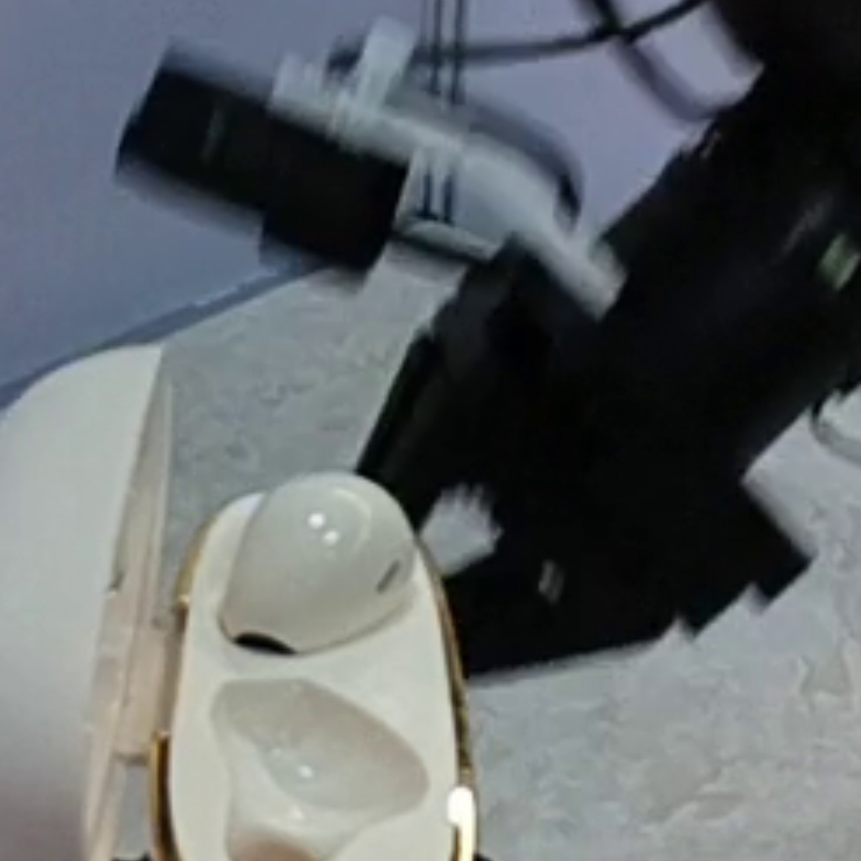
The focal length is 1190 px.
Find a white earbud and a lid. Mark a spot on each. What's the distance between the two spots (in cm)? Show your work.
White earbud: at (327, 544), depth ≈ 8.7 cm
Lid: at (40, 645), depth ≈ 7.7 cm
Offset in the image plane ≈ 2.0 cm
Depth offset = 8.7 - 7.7 = 1.0 cm
Straight-line distance = sqrt(offset in the image plane^2 + depth offset^2) = sqrt(2.0^2 + 1.0^2) = 2.2 cm
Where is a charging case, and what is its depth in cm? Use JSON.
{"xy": [313, 806], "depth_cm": 7.6}
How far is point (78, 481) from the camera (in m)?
0.09
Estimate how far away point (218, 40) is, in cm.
86.6
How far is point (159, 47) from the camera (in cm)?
82.4
